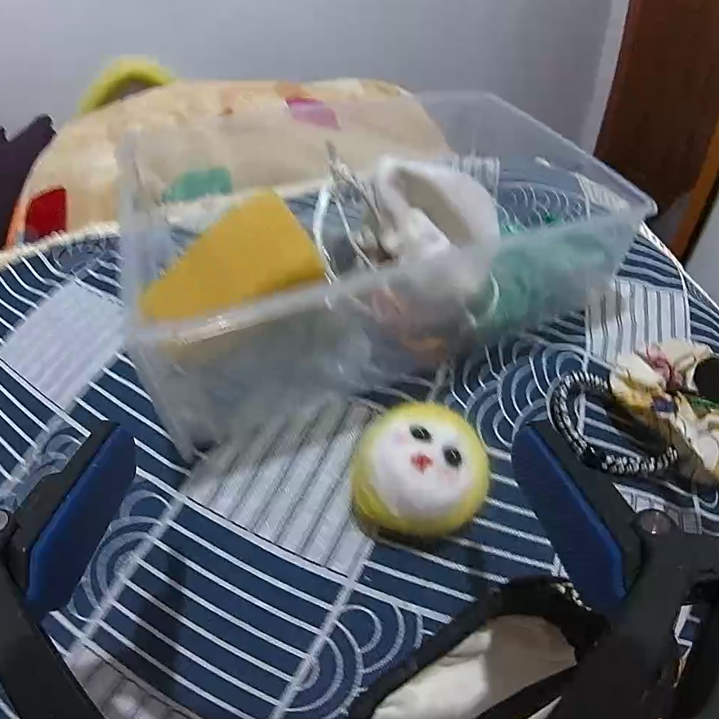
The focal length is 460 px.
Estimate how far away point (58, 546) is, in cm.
6.3
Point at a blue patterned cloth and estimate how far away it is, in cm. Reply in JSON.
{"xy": [232, 614], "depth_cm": 12.9}
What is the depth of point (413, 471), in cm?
13.6
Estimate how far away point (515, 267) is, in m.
0.176
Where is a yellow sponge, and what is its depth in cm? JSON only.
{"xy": [256, 250], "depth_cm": 16.1}
